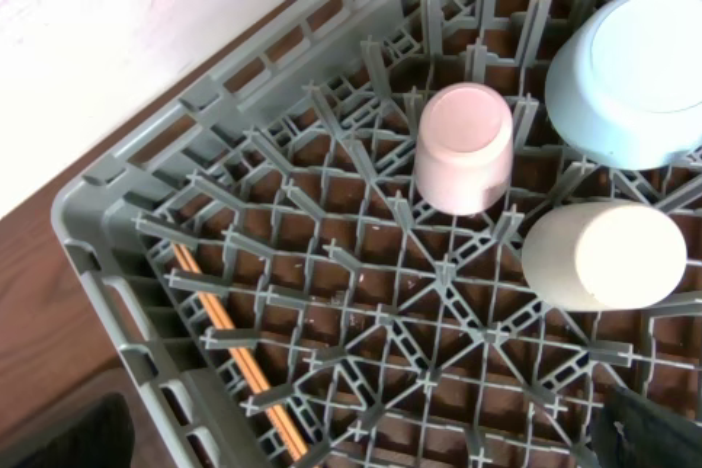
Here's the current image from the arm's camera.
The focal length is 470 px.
After swapping the pink cup at [462, 172] with the white cup at [603, 249], is the white cup at [603, 249] on the left or right side of the pink cup at [462, 172], as seen by the camera?
1) right 2) left
2
If the arm swaps the places of the pink cup at [462, 172] and the white cup at [603, 249], which way does the white cup at [603, 249] travel in the image, left or right?
1) left 2) right
1
